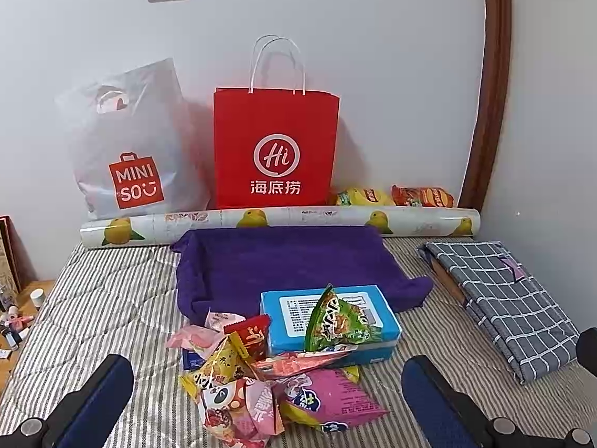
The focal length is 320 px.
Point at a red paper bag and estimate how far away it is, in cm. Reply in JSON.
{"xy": [274, 148], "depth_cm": 56.0}
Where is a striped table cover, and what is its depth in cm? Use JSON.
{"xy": [147, 310], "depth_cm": 44.2}
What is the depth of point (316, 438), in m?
0.295
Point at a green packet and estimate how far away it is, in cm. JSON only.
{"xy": [339, 321], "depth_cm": 30.7}
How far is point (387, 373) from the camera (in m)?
0.365
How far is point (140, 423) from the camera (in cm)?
29.4
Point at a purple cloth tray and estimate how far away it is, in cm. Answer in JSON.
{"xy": [284, 263], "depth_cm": 55.0}
